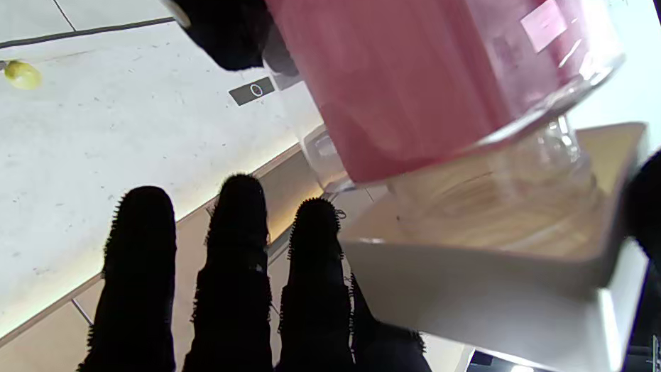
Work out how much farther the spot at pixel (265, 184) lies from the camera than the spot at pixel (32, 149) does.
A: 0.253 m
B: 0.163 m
A
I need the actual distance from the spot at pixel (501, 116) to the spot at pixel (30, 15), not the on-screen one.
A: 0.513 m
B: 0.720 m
B
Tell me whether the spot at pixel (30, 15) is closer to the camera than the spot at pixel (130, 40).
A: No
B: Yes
B
